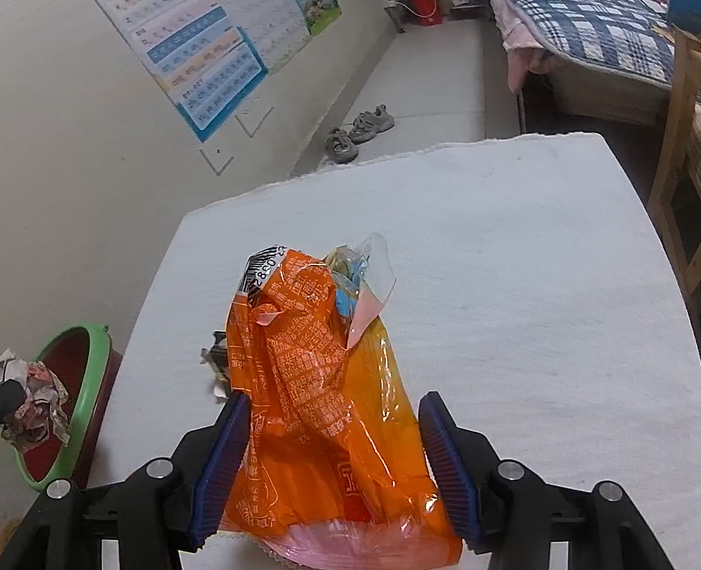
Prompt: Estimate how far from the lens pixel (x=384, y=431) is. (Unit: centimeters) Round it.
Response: I'd estimate 11 centimeters.

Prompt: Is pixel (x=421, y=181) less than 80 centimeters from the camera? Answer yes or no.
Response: Yes.

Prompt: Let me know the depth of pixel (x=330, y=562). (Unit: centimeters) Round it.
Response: Pixel (x=330, y=562) sits about 9 centimeters away.

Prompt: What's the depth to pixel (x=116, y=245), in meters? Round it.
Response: It's roughly 0.62 meters from the lens.

